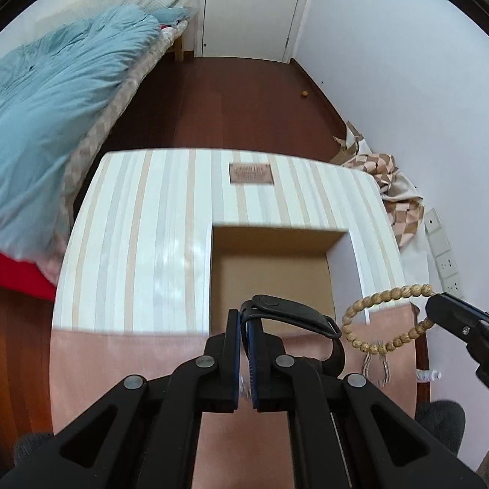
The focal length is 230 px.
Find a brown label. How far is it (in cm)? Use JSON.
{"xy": [240, 172], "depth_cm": 37.7}
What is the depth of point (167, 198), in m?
0.340
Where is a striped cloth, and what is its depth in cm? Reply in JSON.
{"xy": [136, 272], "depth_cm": 28.8}
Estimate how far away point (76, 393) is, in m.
0.207
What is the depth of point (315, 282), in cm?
31.0
